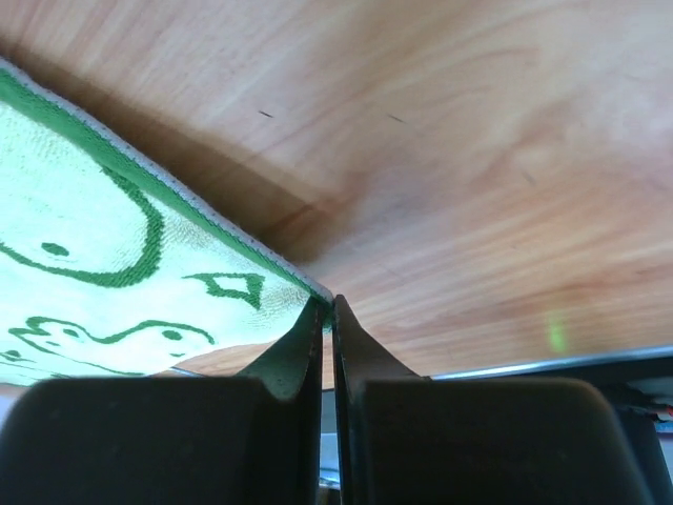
Identify the one closer to the camera: the spot at <106, 418> or the spot at <250, 193>. Answer in JSON. Answer: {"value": "spot at <106, 418>"}
Range to the spot at <590, 416> in cm? No need to be exact. Answer in JSON. Answer: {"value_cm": 3}
How much distance separates the camera from the spot at <148, 189> in cm? No need to be exact. Answer in JSON. Answer: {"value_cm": 12}
